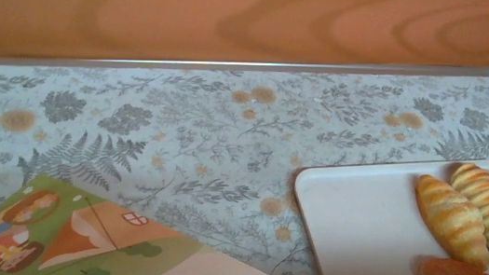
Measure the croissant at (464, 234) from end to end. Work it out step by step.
Physical span ≈ 13.9 cm
Edges: (421, 176), (488, 266)
Apparent span = √((488 - 421)² + (266 - 176)²) = 112 px
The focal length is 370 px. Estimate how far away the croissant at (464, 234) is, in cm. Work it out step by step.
Distance = focal length · physical span / apparent span = 370 · 13.9 / 112 = 45.9 cm
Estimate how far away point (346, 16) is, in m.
0.634
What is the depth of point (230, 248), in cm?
42.2
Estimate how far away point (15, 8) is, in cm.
51.1
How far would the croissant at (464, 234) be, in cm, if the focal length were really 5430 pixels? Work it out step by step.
Distance = focal length · physical span / apparent span = 5430 · 13.9 / 112 = 673.9 cm
